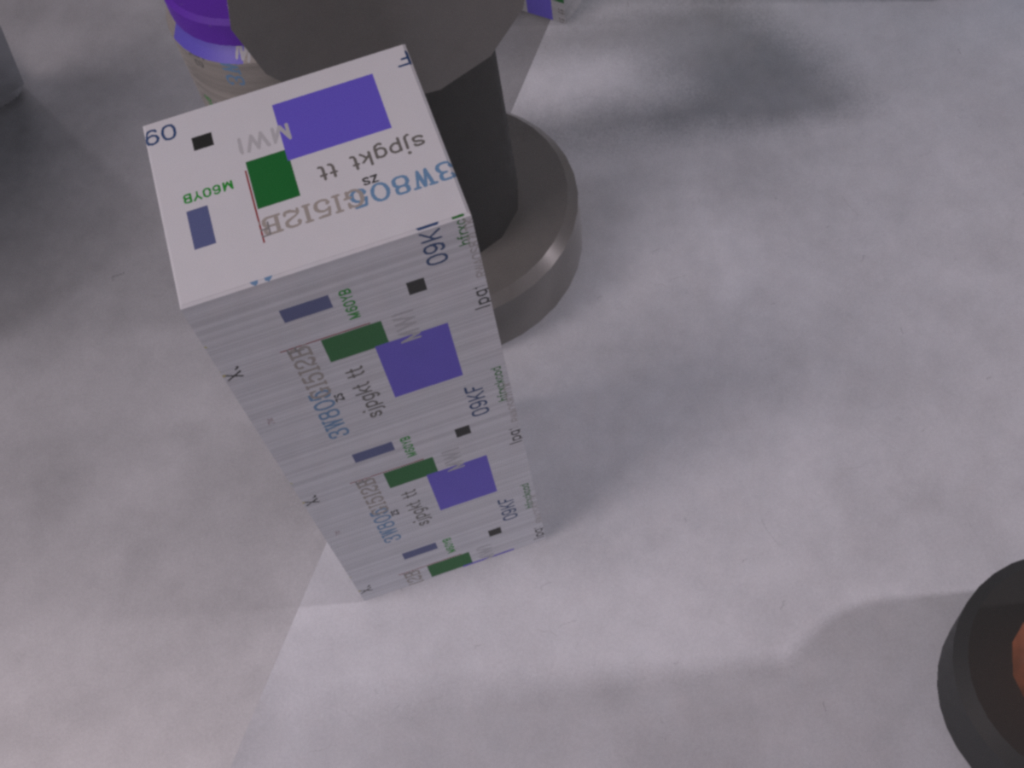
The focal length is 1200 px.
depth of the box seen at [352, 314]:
30.7 centimetres.
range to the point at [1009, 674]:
38.2 centimetres.
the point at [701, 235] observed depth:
52.5 centimetres.
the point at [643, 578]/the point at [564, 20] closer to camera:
The point at [643, 578].
